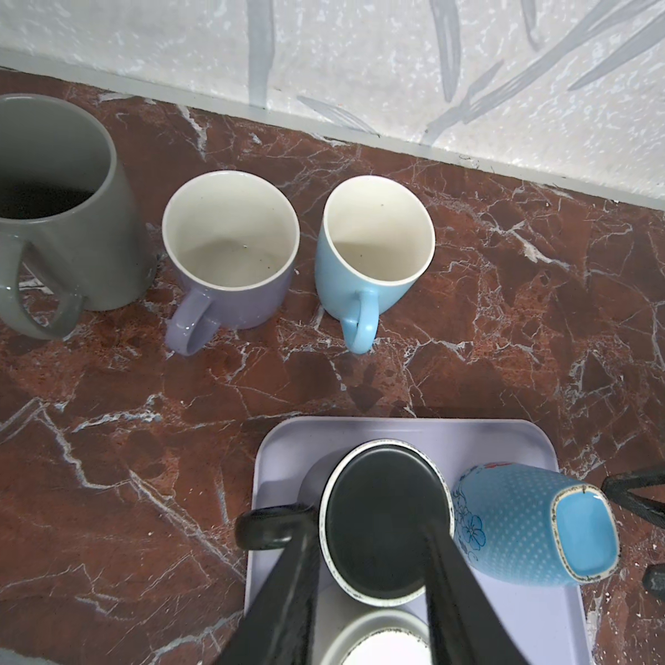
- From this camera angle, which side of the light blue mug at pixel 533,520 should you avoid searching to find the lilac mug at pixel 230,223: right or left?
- Right
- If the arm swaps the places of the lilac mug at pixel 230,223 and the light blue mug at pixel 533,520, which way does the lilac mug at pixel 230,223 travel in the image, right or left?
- Right
